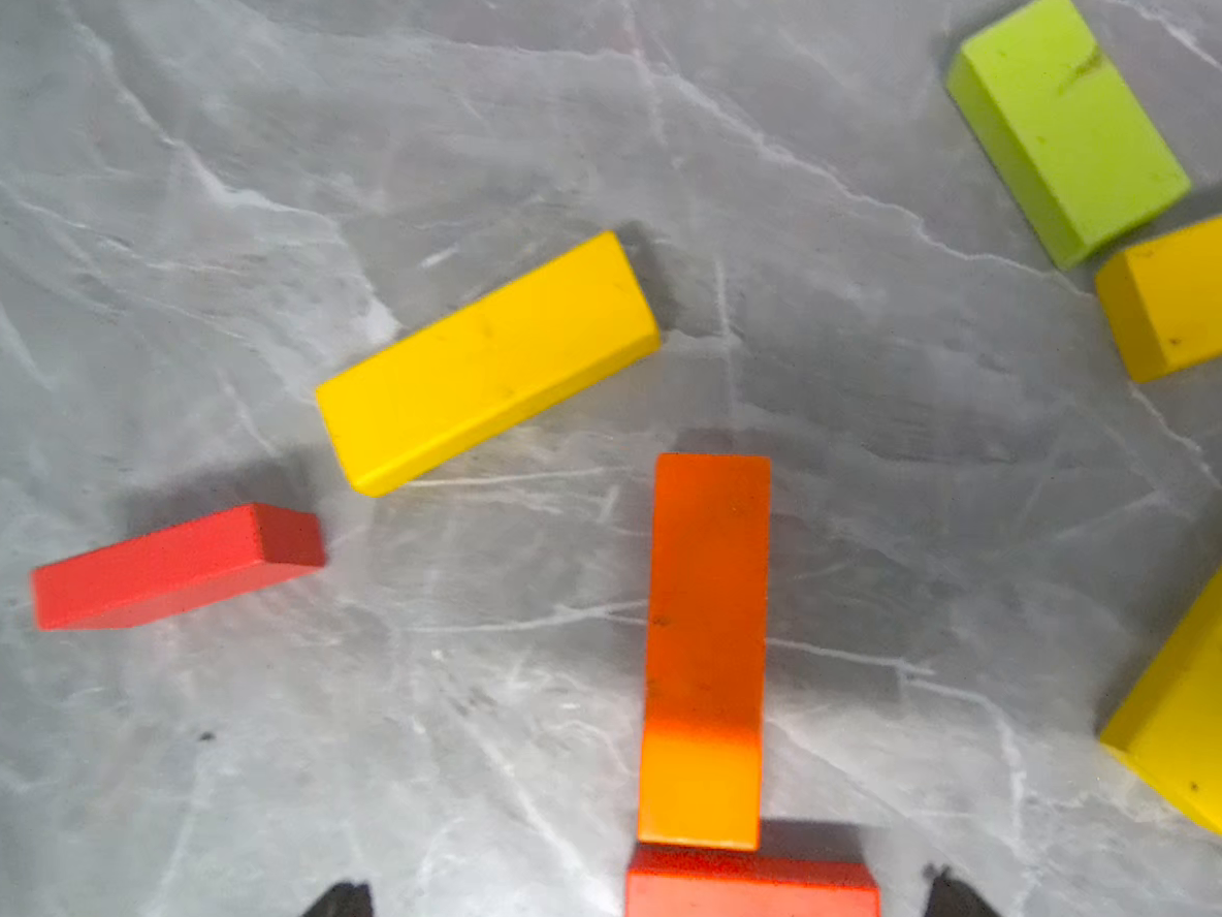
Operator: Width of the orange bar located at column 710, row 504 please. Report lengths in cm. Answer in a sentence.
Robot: To grasp the orange bar located at column 710, row 504, the gripper must open about 2.8 cm.
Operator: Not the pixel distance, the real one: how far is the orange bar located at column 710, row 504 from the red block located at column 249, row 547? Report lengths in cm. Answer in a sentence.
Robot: Taking depth into account, the orange bar located at column 710, row 504 and the red block located at column 249, row 547 are 11.4 cm apart.
